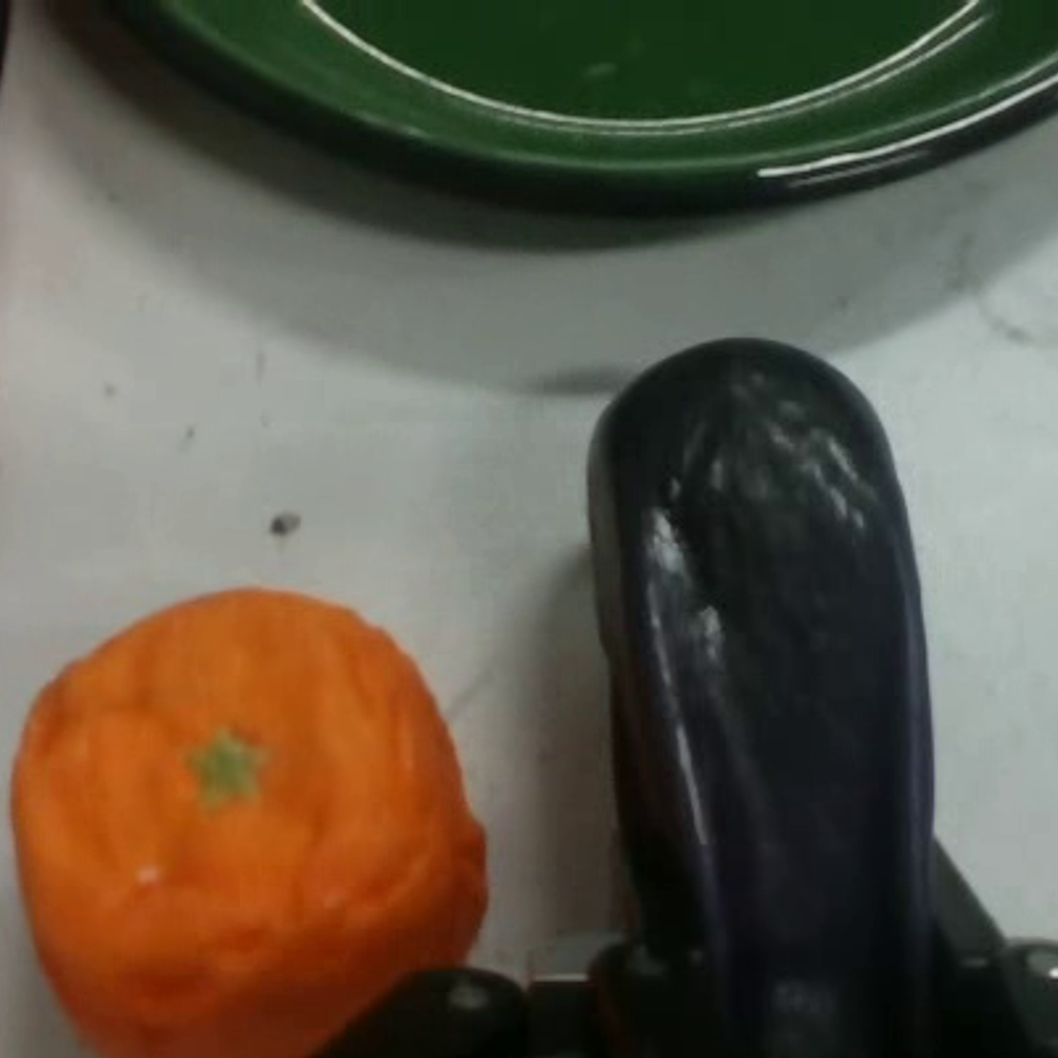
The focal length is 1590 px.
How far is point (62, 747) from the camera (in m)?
0.185
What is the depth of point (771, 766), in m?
0.162
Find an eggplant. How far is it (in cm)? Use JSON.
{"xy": [779, 740], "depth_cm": 16.3}
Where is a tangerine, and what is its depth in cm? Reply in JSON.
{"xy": [244, 835], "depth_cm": 18.1}
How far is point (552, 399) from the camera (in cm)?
25.5
